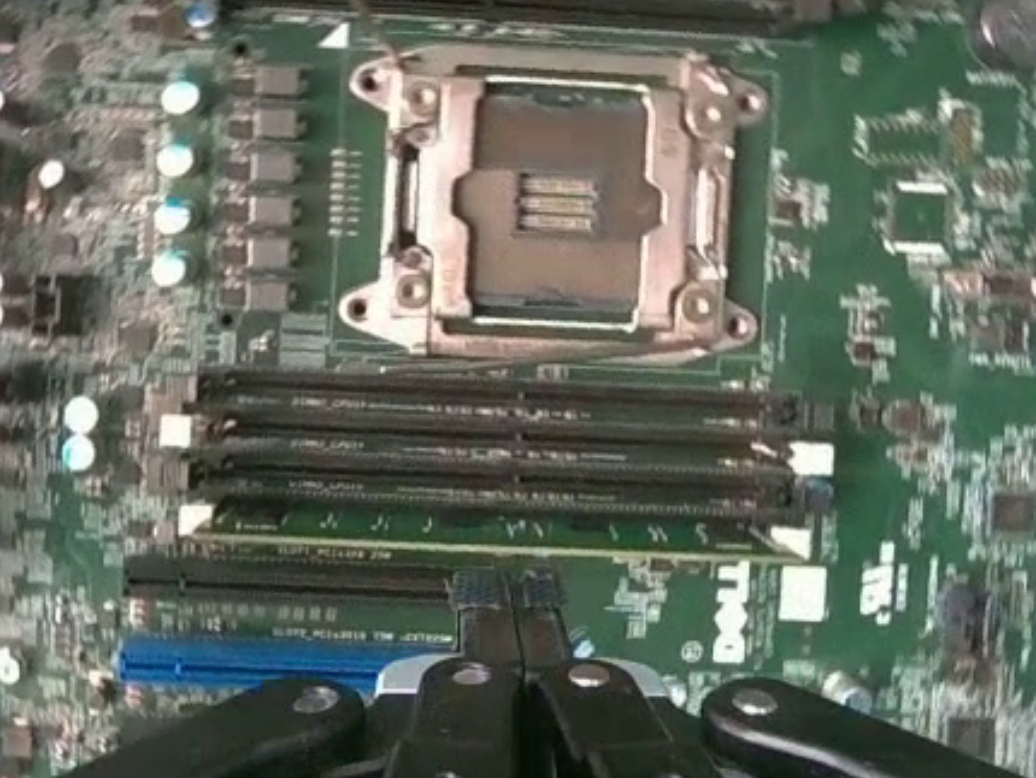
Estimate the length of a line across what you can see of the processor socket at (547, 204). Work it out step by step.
Real size ~ 8.5 cm
Opposite edges: (383, 196), (729, 214)
Size in the image = sqrt((729 - 383)**2 + (214 - 196)**2) = 346 px
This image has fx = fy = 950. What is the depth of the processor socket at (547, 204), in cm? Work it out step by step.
Distance = focal length * real size / size in the image = 950 * 8.5 / 346 = 23.3 cm
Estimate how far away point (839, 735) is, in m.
0.090
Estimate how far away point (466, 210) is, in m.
0.232
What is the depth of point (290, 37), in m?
0.233
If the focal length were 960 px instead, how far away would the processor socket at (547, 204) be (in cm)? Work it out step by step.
Distance = focal length * real size / size in the image = 960 * 8.5 / 346 = 23.6 cm
